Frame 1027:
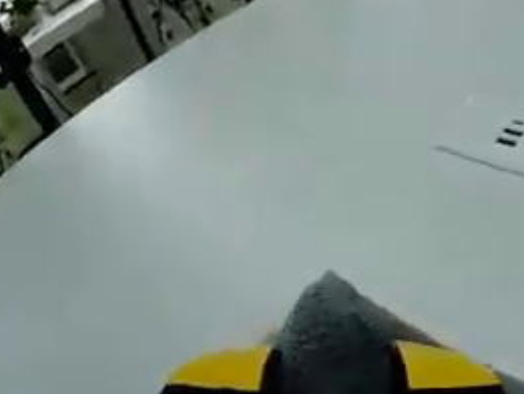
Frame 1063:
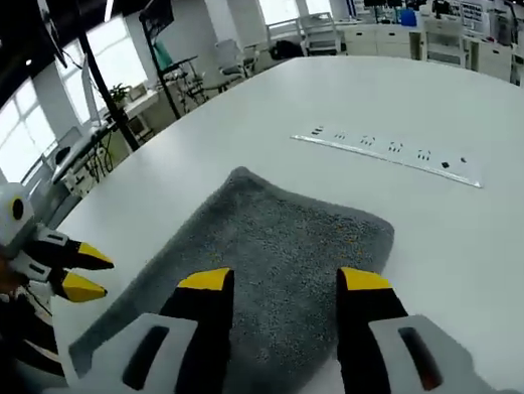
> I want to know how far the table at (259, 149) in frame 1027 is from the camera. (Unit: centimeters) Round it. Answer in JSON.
{"answer_cm": 31}
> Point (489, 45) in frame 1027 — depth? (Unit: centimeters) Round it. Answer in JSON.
{"answer_cm": 30}
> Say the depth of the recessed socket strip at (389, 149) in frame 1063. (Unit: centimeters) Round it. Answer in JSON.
{"answer_cm": 24}
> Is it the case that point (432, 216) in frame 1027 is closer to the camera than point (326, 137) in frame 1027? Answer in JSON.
{"answer": true}
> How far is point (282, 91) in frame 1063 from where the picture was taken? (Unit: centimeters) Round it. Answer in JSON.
{"answer_cm": 51}
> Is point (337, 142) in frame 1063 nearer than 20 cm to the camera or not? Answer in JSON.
{"answer": false}
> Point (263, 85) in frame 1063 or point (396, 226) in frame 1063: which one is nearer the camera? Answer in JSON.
{"answer": "point (396, 226) in frame 1063"}
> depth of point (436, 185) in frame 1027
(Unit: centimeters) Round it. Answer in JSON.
{"answer_cm": 22}
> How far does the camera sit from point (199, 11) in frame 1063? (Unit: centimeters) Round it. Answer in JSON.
{"answer_cm": 332}
